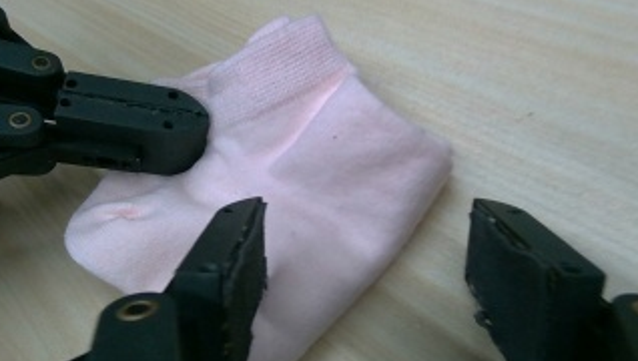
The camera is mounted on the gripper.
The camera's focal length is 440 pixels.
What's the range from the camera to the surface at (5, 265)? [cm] 16.7
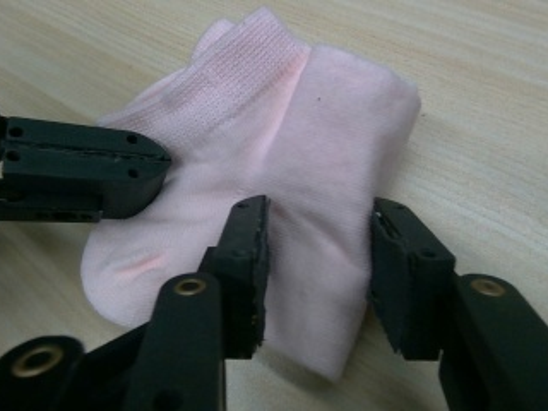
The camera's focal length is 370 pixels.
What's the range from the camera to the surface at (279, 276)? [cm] 9.2
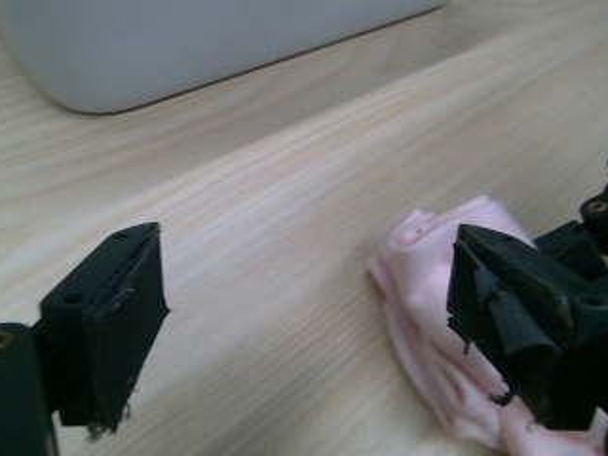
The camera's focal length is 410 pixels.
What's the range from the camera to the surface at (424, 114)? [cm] 22.7
